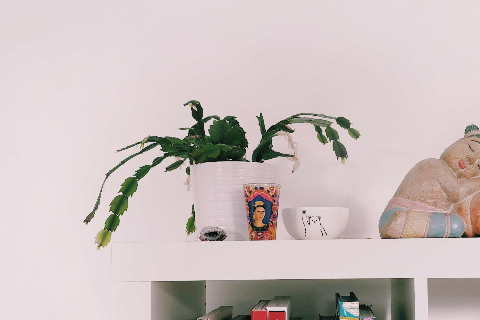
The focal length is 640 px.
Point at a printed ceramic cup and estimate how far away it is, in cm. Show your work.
Location: (262, 210)
Endpoints: (261, 183), (263, 239)
Span in pixels = sqrt((263 - 261)^2 + (239 - 183)^2) = 56 px
Actual span: about 7.2 cm
Depth = focal length * actual span / span in pixels = 640 * 7.2 / 56 = 82.3 cm
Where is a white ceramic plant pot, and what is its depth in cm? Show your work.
Location: (226, 194)
Endpoints: (197, 235), (248, 161)
Span in pixels = sqrt((248 - 197)^2 + (235 - 161)^2) = 90 px
Actual span: about 11.9 cm
Depth = focal length * actual span / span in pixels = 640 * 11.9 / 90 = 84.6 cm
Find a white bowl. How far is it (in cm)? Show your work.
Location: (315, 222)
Endpoints: (279, 220), (347, 222)
Span in pixels = sqrt((347 - 279)^2 + (222 - 220)^2) = 68 px
Actual span: about 8.8 cm
Depth = focal length * actual span / span in pixels = 640 * 8.8 / 68 = 82.8 cm
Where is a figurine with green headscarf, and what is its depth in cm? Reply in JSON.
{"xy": [457, 195], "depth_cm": 81.8}
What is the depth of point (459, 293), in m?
1.07
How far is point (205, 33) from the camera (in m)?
1.12
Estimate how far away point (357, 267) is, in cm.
77.5
